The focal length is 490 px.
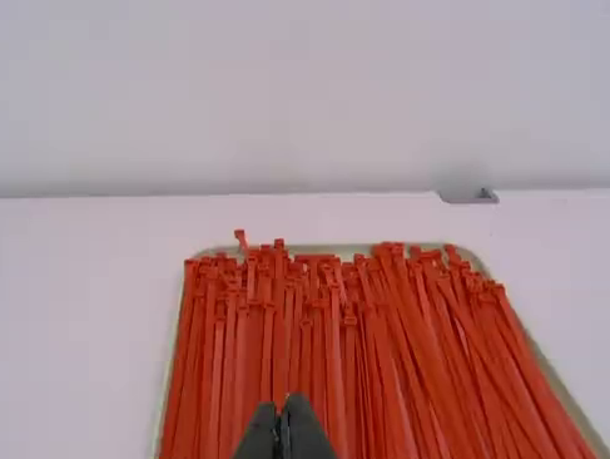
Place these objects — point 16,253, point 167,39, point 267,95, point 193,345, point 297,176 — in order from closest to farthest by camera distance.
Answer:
1. point 193,345
2. point 16,253
3. point 167,39
4. point 267,95
5. point 297,176

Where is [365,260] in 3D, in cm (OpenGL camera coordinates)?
(5.4, -2.8, -44.4)

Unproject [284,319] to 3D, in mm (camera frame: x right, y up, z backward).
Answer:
(-15, -67, -365)

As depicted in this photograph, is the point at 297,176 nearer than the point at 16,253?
No

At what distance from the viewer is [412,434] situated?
289 mm

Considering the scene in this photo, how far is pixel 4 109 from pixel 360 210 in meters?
0.40

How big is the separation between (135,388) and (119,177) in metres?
0.31

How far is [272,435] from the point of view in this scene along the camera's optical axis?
0.07m

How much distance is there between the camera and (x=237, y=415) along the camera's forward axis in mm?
291

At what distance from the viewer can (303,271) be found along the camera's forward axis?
0.43 meters

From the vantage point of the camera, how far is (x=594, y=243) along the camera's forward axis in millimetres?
499

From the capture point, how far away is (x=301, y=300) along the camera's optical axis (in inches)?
15.20

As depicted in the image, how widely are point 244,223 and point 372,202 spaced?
0.491ft

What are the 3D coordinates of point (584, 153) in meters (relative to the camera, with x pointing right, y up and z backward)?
(0.337, 0.091, -0.609)

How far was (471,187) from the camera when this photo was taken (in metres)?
0.61

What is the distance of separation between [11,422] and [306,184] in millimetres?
392

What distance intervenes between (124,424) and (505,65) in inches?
20.00

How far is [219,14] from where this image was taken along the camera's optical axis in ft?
1.59

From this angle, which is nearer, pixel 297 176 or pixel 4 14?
pixel 4 14

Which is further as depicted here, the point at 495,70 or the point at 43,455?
the point at 495,70

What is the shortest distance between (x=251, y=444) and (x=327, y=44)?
49.4cm

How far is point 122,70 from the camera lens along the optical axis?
50.1 cm

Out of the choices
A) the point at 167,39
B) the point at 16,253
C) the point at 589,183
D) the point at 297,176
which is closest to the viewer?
the point at 16,253
